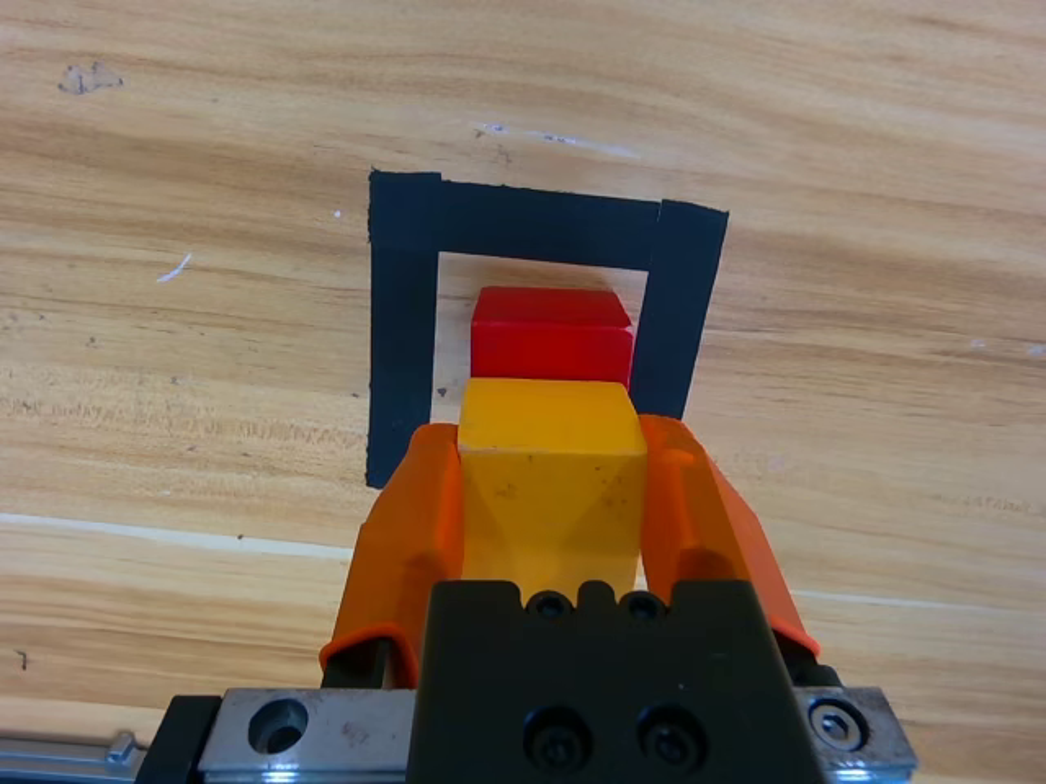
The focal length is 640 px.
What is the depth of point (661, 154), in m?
0.177
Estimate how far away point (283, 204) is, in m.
0.184
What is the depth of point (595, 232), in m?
0.186
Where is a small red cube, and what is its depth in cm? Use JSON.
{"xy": [549, 334], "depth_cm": 15.3}
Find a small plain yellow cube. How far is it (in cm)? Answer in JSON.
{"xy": [546, 474], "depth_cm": 13.1}
